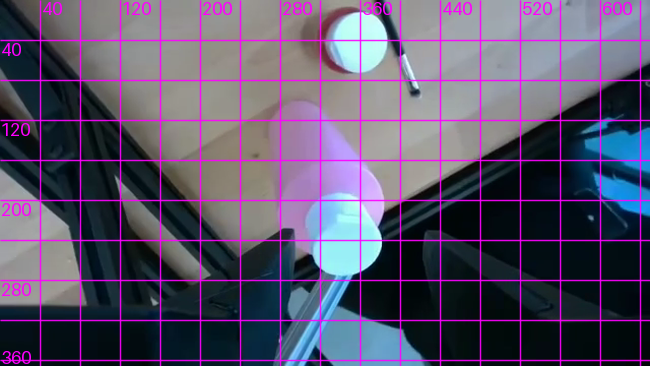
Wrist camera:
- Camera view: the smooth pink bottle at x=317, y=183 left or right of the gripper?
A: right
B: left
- B
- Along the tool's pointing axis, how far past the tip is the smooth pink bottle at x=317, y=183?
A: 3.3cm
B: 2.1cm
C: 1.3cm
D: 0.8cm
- A
